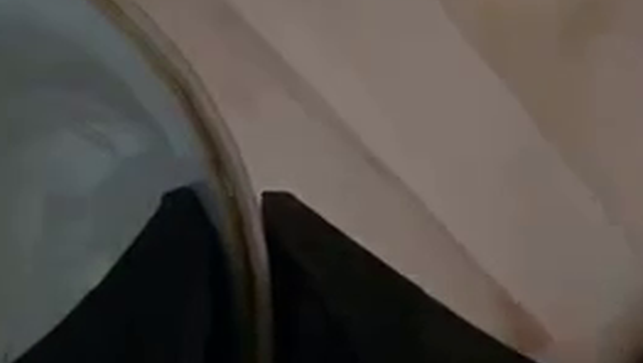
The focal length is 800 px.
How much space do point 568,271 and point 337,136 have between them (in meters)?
0.11

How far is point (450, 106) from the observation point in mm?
268

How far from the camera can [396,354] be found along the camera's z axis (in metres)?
0.07

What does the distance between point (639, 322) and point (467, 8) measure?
0.16 m

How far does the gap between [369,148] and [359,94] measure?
0.02m

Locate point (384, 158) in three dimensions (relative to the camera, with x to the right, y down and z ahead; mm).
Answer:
(19, -8, 264)

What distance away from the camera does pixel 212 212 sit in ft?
0.32

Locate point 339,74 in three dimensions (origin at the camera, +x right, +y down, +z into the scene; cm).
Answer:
(0.5, -3.3, 24.6)

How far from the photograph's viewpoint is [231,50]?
8.97 inches

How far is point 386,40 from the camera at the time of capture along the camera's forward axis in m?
0.25

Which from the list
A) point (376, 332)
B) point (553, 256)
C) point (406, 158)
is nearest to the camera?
point (376, 332)

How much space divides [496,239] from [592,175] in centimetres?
4.2

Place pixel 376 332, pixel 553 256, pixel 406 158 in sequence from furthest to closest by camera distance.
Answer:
pixel 553 256 → pixel 406 158 → pixel 376 332

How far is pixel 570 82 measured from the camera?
28.6cm

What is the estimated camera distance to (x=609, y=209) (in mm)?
314

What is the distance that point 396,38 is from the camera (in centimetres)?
25.0

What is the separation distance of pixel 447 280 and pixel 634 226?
0.258 ft

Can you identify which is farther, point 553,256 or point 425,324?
point 553,256

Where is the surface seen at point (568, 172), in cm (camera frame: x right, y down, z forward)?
(8.4, -0.4, 29.9)

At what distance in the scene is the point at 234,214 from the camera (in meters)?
0.10

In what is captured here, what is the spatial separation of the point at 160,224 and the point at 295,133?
0.16 meters

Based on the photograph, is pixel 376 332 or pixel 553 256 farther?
pixel 553 256
